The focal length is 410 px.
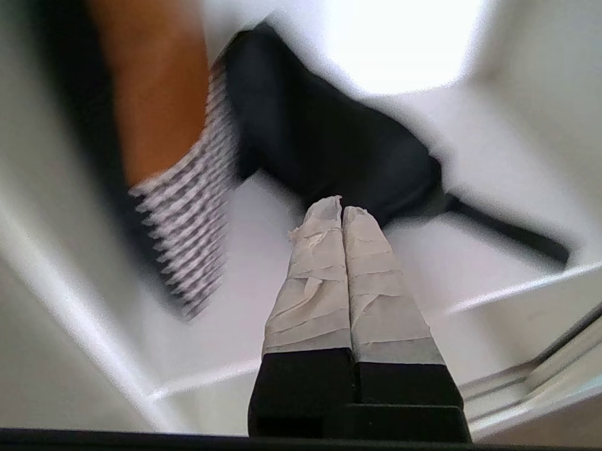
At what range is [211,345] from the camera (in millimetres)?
496

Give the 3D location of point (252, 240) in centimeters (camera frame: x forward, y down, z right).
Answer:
(61.2, 2.2, -7.3)

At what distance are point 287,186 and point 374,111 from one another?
232 millimetres

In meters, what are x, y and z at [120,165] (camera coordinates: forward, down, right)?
(0.377, -0.056, -0.167)

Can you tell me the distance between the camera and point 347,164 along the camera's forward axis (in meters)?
0.483

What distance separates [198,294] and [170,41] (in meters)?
0.308

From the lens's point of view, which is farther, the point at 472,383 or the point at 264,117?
the point at 472,383

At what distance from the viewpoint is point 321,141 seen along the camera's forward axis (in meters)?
0.514

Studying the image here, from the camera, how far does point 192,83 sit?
14.06 inches

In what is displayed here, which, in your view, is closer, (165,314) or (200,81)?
(200,81)

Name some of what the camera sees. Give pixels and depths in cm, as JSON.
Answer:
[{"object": "black pouch", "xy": [337, 150], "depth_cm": 49.5}]

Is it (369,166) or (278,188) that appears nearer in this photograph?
(369,166)

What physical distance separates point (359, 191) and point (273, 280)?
0.183 m

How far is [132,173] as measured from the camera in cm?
38.3

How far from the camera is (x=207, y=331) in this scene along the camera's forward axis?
50.8cm

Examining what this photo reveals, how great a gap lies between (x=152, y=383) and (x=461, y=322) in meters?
0.889

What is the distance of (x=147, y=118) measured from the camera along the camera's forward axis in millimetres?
348

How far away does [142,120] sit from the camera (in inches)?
13.69
